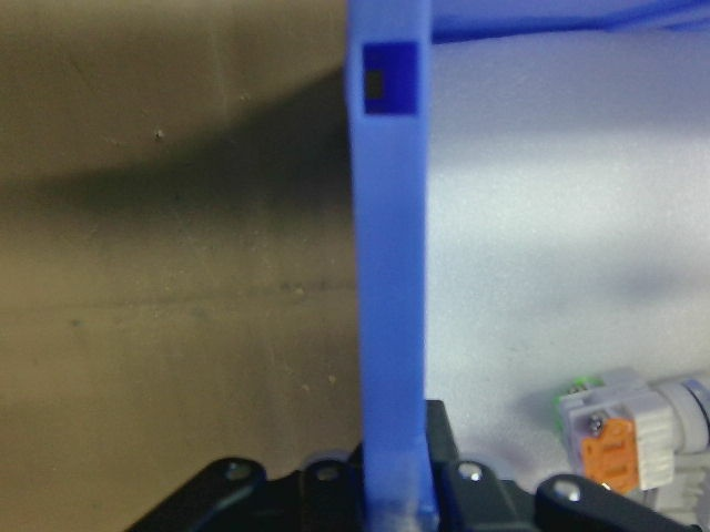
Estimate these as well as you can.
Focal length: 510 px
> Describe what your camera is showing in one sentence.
A black gripper is at the edge of a blue plastic bin, with a brown surface on the left and a pale bin floor holding a white and orange part on the right.
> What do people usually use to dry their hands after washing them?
A towel
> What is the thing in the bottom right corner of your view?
A white and orange plastic electrical-looking part
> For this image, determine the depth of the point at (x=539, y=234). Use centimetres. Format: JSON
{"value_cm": 24.5}
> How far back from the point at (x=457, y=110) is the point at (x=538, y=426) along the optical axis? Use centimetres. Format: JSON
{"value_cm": 4.6}
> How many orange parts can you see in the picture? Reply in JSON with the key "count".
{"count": 1}
